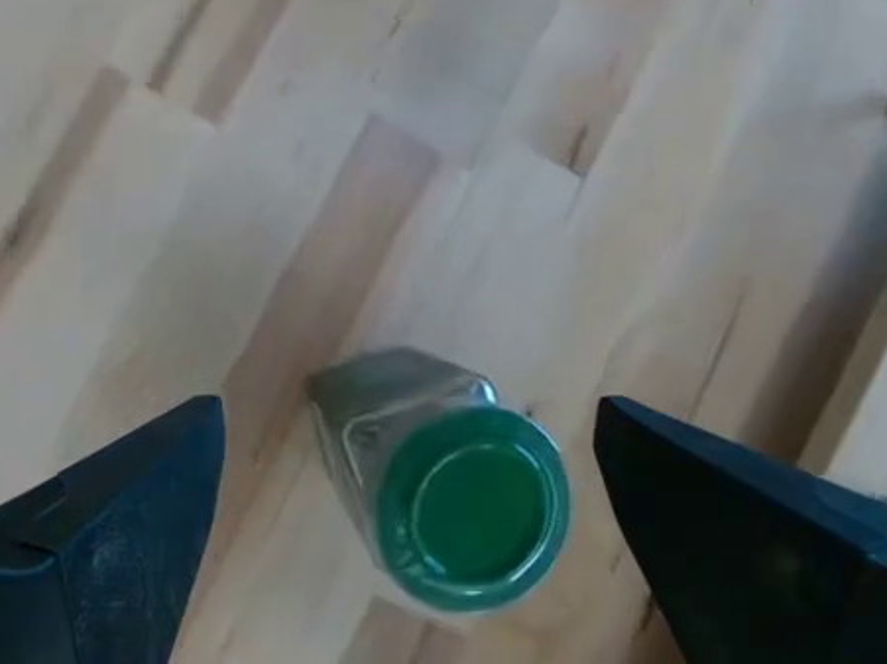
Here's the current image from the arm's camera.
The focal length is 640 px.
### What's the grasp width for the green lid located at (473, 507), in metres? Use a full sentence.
The estimated width of the green lid located at (473, 507) is 0.041 metres.

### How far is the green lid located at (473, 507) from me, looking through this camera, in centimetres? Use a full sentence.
From the viewpoint of this photo, the green lid located at (473, 507) is 13.2 centimetres away.

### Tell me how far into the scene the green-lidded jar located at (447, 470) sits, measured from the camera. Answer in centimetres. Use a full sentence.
The camera is separated from the green-lidded jar located at (447, 470) by 13.1 centimetres.

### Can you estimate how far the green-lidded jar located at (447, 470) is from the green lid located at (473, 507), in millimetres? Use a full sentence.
The Euclidean distance from the green lid located at (473, 507) to the green-lidded jar located at (447, 470) measures 10 millimetres.

